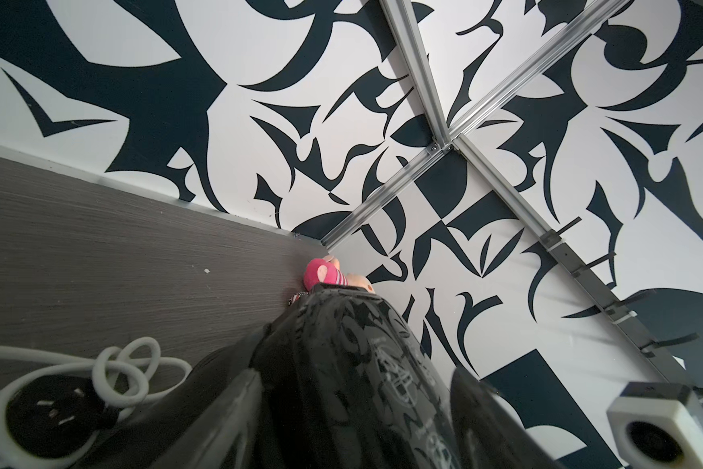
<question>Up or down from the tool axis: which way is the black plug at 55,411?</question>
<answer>Down</answer>
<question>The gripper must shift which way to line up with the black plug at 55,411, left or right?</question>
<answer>Left</answer>
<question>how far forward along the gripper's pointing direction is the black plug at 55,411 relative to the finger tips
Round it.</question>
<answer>Roughly 5 centimeters</answer>
